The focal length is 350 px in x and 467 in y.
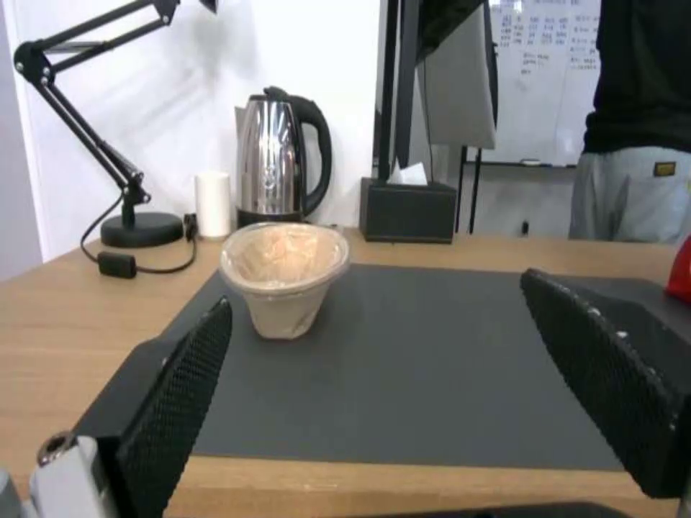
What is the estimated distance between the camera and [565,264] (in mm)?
705

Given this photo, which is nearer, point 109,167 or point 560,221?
point 109,167

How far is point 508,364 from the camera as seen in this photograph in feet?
1.17

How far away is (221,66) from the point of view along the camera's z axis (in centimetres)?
81.0

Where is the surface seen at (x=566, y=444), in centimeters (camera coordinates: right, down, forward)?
(16.3, 10.0, 25.3)

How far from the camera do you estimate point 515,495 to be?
0.688 feet

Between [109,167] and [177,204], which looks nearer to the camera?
[109,167]

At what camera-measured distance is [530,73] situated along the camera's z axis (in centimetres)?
248.5

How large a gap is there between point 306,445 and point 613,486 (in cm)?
19.6

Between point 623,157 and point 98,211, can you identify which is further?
point 623,157

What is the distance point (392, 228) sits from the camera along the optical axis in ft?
2.50

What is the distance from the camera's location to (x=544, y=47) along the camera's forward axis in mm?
2439

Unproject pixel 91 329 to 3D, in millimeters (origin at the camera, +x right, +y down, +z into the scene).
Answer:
(-270, 54, 374)

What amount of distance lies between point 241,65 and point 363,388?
27.80 inches

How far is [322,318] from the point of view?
16.57 inches

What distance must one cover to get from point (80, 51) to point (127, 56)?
0.22 m

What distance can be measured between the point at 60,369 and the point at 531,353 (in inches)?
18.10

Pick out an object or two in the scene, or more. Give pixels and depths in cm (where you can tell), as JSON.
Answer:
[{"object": "beige bowl", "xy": [285, 277]}, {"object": "mat", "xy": [403, 375], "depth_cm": 32.5}]
